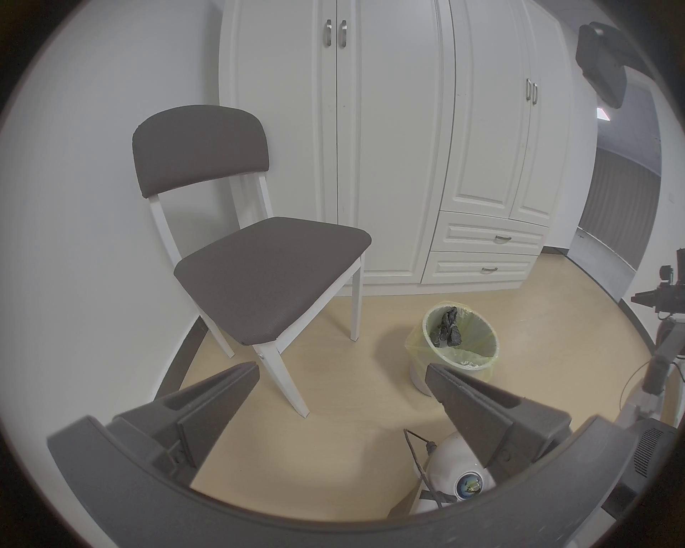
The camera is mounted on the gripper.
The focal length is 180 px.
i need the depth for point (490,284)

89.6 cm.

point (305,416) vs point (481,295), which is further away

Point (481,295).

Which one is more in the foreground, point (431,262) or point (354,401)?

Point (354,401).

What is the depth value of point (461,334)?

51.4 cm.

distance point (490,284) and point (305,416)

112.4 cm.

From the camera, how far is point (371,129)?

49.6 cm.

